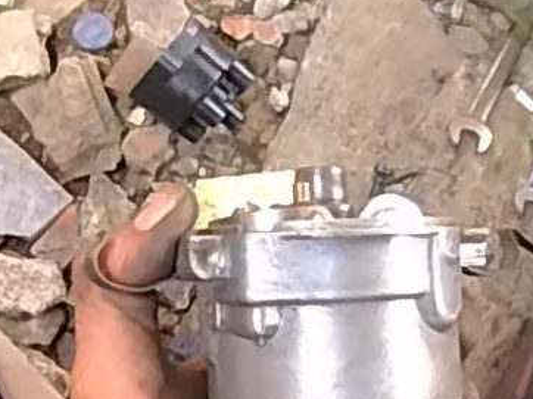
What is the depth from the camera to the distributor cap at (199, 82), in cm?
62.9
